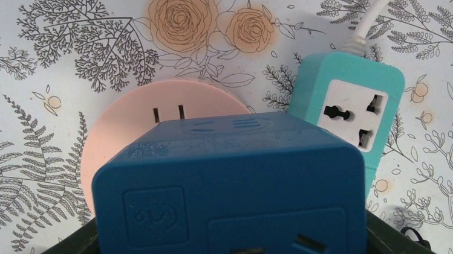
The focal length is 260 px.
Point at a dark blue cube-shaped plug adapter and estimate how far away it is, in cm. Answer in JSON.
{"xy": [227, 187], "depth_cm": 5.6}
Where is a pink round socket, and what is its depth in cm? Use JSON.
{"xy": [124, 127], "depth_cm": 13.5}
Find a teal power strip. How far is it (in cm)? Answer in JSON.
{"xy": [348, 103], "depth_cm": 13.7}
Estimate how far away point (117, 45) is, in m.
0.153
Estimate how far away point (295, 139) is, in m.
0.065
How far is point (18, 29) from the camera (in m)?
0.147
